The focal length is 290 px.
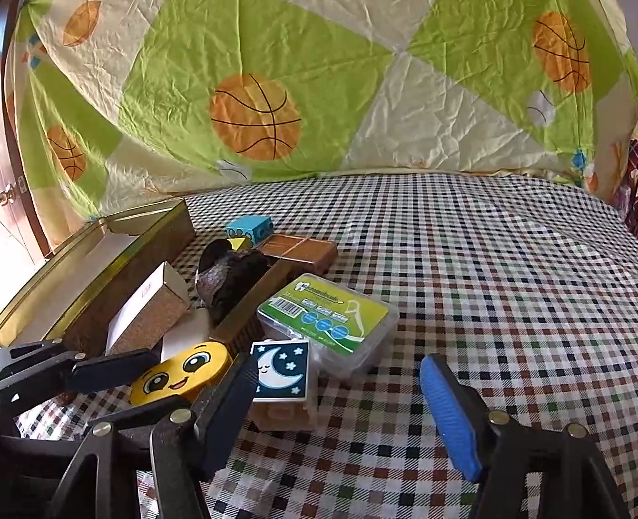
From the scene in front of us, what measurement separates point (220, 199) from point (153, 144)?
0.656 feet

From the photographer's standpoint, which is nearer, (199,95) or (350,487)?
(350,487)

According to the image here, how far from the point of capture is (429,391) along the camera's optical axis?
0.307 feet

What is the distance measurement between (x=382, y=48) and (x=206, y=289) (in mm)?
406

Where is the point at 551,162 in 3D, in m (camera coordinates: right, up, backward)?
(0.400, 0.181, -0.372)

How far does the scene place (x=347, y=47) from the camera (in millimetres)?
353

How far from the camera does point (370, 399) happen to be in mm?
140

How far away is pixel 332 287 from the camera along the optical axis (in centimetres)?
18.8

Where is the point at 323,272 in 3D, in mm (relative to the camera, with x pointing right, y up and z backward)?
(4, -11, -250)

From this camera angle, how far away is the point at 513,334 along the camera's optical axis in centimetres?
15.8

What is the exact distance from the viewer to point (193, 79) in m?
0.395

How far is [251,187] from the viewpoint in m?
0.511

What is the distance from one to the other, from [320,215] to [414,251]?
0.461 feet

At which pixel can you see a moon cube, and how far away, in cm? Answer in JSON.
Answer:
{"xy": [282, 372], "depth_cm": 12.9}

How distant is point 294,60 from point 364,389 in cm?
44.3

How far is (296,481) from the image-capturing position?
0.106m

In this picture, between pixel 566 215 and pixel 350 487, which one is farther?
pixel 566 215

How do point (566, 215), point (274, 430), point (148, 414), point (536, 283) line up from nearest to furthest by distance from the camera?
point (148, 414) → point (274, 430) → point (536, 283) → point (566, 215)
